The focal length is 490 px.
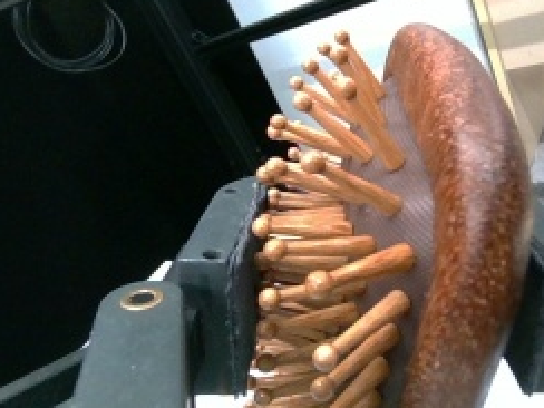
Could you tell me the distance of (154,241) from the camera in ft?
4.984

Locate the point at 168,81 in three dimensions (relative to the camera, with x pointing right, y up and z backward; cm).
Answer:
(-30.7, 37.1, -148.9)

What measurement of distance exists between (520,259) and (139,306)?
0.055 m

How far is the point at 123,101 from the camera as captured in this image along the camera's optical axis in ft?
4.670

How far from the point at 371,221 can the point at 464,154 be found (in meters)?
0.025

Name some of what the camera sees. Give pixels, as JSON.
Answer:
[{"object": "brush", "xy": [435, 241]}]

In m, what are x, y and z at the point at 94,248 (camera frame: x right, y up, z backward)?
(-0.482, -0.121, -1.403)

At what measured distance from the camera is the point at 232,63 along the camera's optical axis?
139.9 cm

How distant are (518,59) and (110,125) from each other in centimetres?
112.8

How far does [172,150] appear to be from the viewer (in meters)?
1.523

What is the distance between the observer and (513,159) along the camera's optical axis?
6.5 cm

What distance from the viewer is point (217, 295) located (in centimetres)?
8.0

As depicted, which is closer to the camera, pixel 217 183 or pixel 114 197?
pixel 114 197

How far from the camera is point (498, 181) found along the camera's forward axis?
6.3 centimetres

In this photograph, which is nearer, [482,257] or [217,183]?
[482,257]

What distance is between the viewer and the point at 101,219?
1410mm

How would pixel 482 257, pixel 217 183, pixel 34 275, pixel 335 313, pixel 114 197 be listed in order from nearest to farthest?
pixel 482 257 < pixel 335 313 < pixel 34 275 < pixel 114 197 < pixel 217 183

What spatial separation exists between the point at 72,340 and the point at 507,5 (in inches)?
56.09
